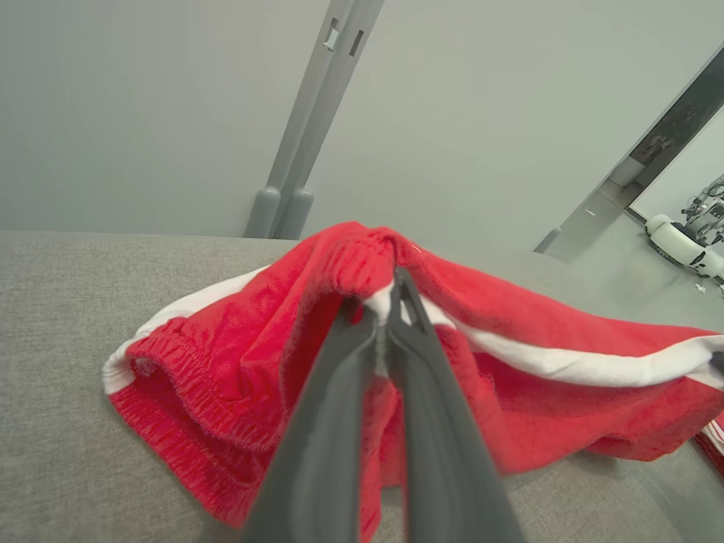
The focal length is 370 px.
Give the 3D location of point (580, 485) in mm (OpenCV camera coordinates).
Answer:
(139, 136, 231)

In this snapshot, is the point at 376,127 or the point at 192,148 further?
the point at 376,127

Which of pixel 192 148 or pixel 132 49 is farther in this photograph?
pixel 192 148

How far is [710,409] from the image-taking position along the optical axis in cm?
23.3

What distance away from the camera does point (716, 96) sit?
3217mm

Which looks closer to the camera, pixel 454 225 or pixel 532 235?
pixel 454 225

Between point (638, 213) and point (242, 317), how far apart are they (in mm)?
4510

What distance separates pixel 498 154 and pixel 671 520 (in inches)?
28.27

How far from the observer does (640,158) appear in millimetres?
3801

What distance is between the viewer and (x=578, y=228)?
257.8 centimetres

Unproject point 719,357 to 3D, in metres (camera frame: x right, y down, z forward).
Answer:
(0.231, 0.056, 0.227)

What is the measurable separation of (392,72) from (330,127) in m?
0.127

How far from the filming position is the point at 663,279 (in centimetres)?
255.3

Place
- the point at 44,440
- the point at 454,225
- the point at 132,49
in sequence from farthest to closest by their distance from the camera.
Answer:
the point at 454,225 > the point at 132,49 > the point at 44,440

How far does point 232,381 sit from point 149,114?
415 mm

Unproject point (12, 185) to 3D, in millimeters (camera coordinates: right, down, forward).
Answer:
(-413, -101, 423)

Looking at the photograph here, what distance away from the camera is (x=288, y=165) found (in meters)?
0.585

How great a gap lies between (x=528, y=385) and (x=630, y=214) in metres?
4.452

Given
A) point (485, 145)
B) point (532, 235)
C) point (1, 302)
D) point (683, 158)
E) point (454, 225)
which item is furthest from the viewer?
point (683, 158)

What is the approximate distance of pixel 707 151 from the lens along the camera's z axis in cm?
314.1

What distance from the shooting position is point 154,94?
16.85 inches

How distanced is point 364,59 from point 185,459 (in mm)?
541

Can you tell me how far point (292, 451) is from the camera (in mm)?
57
